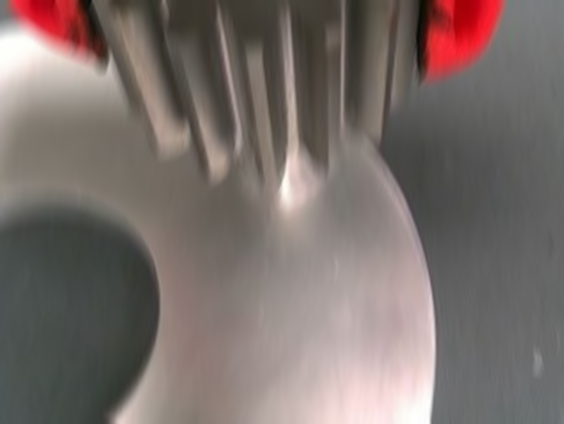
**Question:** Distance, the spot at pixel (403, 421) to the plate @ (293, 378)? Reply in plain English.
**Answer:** I'd say 1.8 centimetres.

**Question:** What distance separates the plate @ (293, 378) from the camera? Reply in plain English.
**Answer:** Maybe 10.8 centimetres.

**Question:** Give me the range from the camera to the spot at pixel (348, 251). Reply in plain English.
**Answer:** It's roughly 11.9 centimetres from the lens.

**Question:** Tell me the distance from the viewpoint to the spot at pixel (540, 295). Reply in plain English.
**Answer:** Around 11.5 centimetres.

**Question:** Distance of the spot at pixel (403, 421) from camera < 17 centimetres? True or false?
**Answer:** true

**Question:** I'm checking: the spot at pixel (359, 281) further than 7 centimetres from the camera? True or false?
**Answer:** true

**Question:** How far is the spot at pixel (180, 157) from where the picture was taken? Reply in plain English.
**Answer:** Its depth is about 12.5 centimetres.

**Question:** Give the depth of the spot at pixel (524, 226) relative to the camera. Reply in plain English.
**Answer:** Looks like 12.2 centimetres.

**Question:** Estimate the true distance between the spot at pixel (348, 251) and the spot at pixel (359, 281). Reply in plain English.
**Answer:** Around 0.6 centimetres.

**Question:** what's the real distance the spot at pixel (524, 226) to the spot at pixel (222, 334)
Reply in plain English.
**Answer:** Looks like 5.7 centimetres.

